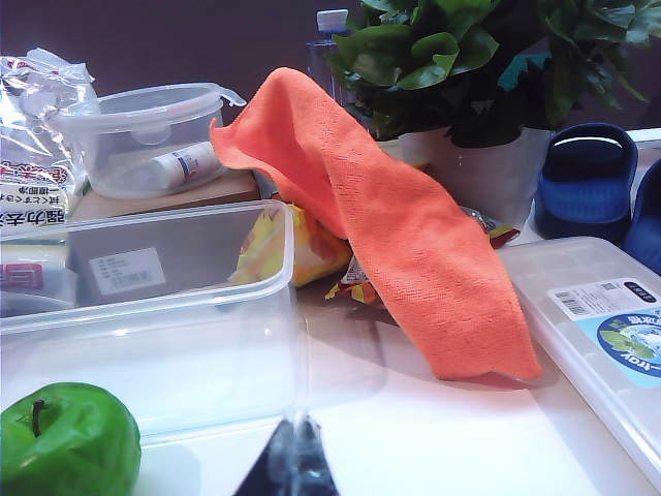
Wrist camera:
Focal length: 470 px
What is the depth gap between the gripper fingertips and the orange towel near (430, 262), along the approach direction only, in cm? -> 21 cm
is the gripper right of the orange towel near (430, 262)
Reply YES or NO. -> NO
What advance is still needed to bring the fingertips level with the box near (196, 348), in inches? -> 6 in
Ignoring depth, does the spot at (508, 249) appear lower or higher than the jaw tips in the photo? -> higher
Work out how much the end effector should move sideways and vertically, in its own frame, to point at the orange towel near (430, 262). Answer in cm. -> right by 7 cm, then down by 10 cm
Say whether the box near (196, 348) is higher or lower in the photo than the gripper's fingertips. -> higher
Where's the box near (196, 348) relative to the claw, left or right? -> left
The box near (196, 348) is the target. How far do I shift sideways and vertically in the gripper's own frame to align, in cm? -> left by 8 cm, then down by 12 cm
